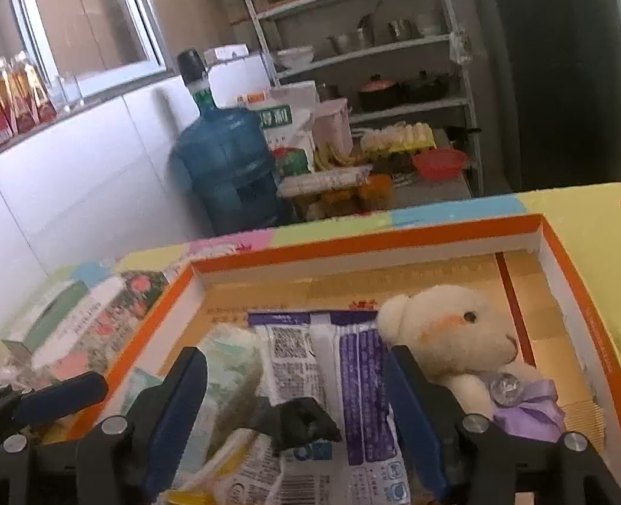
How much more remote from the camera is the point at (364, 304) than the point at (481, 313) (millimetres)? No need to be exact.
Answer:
approximately 125 mm
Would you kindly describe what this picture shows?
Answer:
An orange-rimmed box holding a cream stuffed bear and some plastic packages sits on a colourful surface, with dark gripper parts in front and kitchen shelves and a blue water bottle behind.
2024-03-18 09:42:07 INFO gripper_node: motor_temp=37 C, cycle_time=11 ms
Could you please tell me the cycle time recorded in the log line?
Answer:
11 ms
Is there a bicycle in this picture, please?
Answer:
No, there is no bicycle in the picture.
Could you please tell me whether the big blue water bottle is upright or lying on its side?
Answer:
The big blue water bottle is standing upright.
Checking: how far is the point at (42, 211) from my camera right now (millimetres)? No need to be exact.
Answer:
approximately 573 mm
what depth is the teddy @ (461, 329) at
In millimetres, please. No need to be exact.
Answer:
approximately 121 mm
